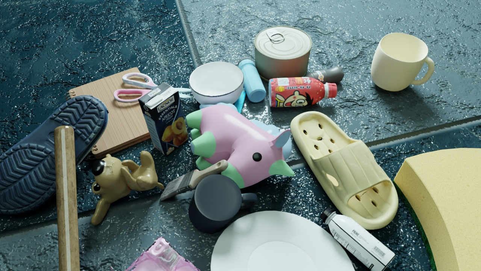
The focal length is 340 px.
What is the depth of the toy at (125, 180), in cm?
57.5
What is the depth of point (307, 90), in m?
0.688
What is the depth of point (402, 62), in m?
0.681
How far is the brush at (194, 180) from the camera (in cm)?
56.5
